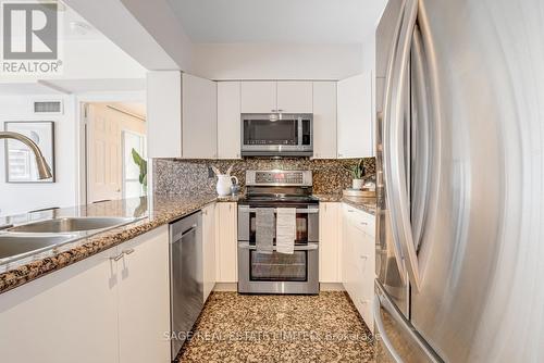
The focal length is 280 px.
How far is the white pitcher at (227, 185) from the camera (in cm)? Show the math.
Endpoints: (224, 174), (224, 197)
Actual size: about 24.3 cm
Size in pixels = 197 - 174 = 23 px
Distance from the camera = focal length * actual size / size in pixels = 280 * 24.3 / 23 = 295.8 cm
